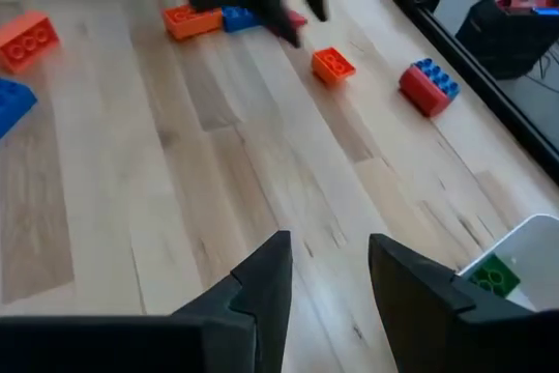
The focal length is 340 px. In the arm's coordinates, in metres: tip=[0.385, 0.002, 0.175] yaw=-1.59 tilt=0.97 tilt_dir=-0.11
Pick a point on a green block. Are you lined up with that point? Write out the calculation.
Green block: pixel (495, 275)
Spot straight below the gripper: (283, 345)
Gap right in the picture ≈ 0.177 m
Gap up in the picture ≈ 0.056 m
Picture right, in the arm's axes = (cos(yaw), sin(yaw)) = (cos(-1.59), sin(-1.59)) = (-0.019, -1.000)
Picture up, in the arm's axes = (-sin(yaw), cos(yaw)) = (1.000, -0.019)
Move = gap right · picture right + gap up · picture up = 0.177 · (-0.019, -1.000) + 0.056 · (1.000, -0.019) = (0.053, -0.178) m
Target = tip + move = (0.385, 0.002) + (0.053, -0.178) = (0.438, -0.176) m
Length of the move = √(0.053² + (-0.178)²) = 0.186 m
Lined up (within 0.02 m)? 0.186 ≥ 0.02, so no
